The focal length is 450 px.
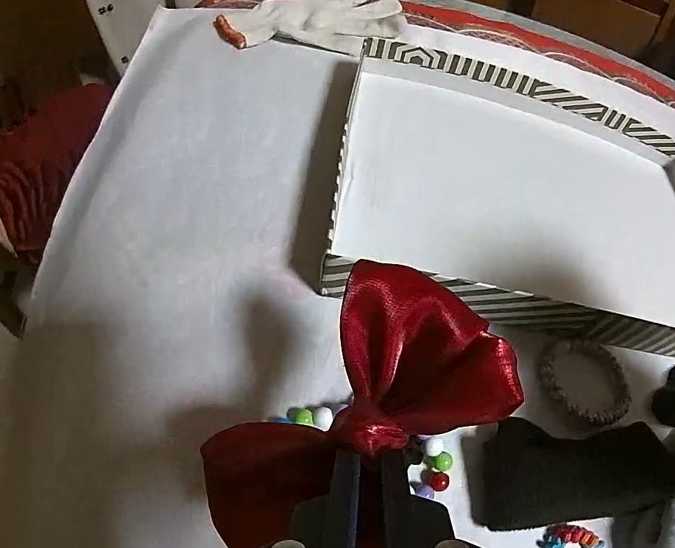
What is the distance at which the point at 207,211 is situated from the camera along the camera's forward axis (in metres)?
0.263

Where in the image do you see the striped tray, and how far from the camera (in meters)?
(520, 304), 0.217 meters

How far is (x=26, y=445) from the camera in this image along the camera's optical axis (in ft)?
0.581

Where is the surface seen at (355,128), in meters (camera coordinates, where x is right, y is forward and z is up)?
(0.012, 0.314, 0.105)

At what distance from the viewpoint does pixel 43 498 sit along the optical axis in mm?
164

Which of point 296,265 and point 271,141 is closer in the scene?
point 296,265

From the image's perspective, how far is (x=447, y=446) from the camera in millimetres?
200

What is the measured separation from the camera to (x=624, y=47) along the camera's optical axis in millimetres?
816

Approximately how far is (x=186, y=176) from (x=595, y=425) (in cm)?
29.1

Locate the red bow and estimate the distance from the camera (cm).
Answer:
(424, 354), 13.0 cm

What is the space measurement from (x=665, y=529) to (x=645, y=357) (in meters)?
0.120

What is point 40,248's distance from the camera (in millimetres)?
618

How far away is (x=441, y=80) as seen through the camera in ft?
1.158

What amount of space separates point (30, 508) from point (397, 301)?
0.198 m

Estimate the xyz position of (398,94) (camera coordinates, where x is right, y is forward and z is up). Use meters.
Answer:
(0.046, 0.345, 0.147)

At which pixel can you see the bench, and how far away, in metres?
(196, 207), 0.264 metres

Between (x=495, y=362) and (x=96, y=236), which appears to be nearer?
(x=495, y=362)

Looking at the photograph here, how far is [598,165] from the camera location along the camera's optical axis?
33.9 centimetres

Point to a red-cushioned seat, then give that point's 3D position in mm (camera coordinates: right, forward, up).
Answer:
[26,177], at (-578, 690, 204)

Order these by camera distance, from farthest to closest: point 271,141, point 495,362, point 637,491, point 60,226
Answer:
1. point 271,141
2. point 60,226
3. point 637,491
4. point 495,362

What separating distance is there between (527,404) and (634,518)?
0.096 meters
